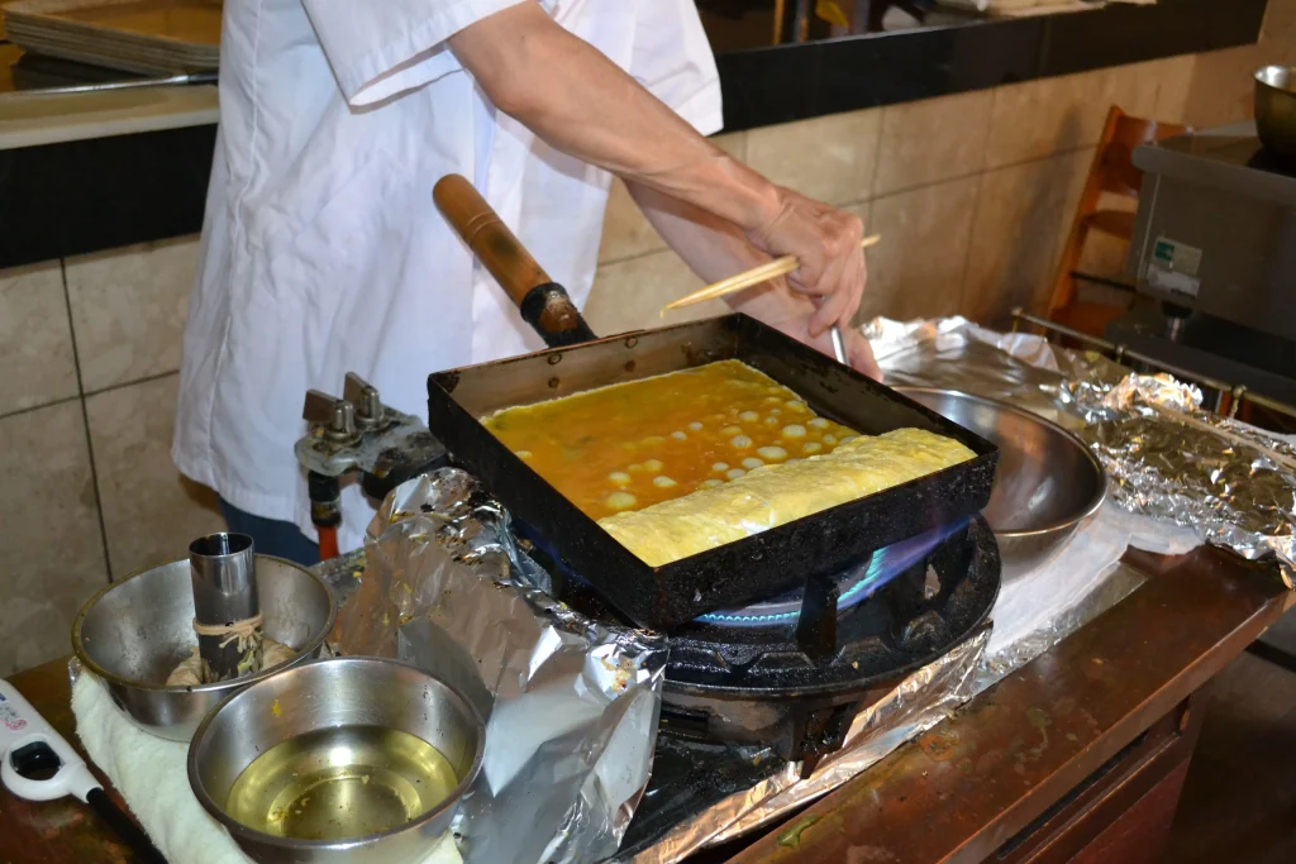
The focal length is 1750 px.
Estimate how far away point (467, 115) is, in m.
1.28
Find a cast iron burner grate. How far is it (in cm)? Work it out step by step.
Position in the image: (819, 644)
Endpoints: (663, 698), (997, 582)
Apparent size = sqrt((997 - 663)**2 + (698 - 582)**2) = 354 px
Physical size ~ 20.7 cm
Depth = focal length * physical size / apparent size = 1750 * 20.7 / 354 = 102.3 cm
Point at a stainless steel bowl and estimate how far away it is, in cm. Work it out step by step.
Position in the image: (166, 636)
Endpoints: (86, 664), (332, 600)
Apparent size = sqrt((332 - 86)**2 + (664 - 600)**2) = 254 px
Physical size ~ 15.1 cm
Depth = focal length * physical size / apparent size = 1750 * 15.1 / 254 = 104.0 cm
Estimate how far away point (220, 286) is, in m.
1.39
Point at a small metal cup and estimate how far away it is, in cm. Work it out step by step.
Position in the image: (223, 595)
Endpoints: (222, 679), (223, 533)
Apparent size = sqrt((223 - 222)**2 + (679 - 533)**2) = 146 px
Physical size ~ 8.4 cm
Depth = focal length * physical size / apparent size = 1750 * 8.4 / 146 = 100.7 cm
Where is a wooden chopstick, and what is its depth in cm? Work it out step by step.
Position in the image: (749, 278)
Endpoints: (661, 310), (878, 234)
Apparent size = sqrt((878 - 661)**2 + (310 - 234)**2) = 230 px
Physical size ~ 16.0 cm
Depth = focal length * physical size / apparent size = 1750 * 16.0 / 230 = 121.7 cm
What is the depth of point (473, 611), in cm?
102.4
